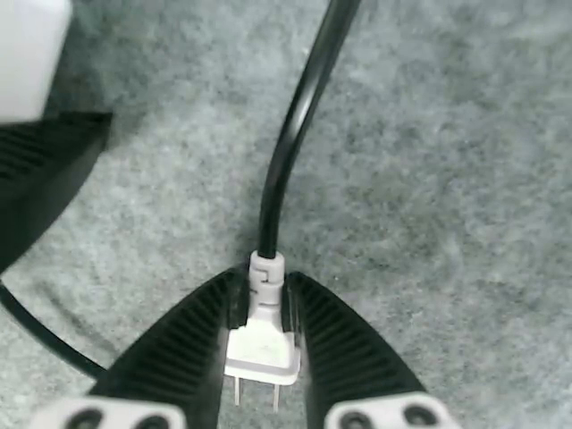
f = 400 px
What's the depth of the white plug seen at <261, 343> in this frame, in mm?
roughly 118mm
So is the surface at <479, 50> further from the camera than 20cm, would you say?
no
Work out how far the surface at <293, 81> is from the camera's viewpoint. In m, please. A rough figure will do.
roughly 0.10m
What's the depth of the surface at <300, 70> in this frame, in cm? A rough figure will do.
roughly 10cm
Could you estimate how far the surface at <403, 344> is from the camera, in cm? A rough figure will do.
roughly 13cm
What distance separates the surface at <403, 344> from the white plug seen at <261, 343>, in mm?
roughly 47mm
